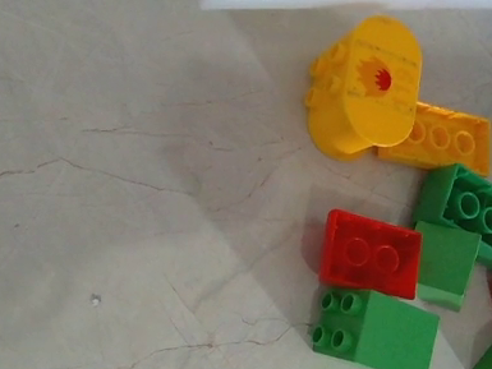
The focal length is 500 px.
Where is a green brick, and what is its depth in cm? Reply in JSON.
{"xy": [377, 333], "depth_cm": 21.0}
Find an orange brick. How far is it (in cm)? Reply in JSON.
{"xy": [438, 138], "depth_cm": 26.2}
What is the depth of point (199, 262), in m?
0.22
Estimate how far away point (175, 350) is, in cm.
21.6
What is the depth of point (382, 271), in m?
0.23
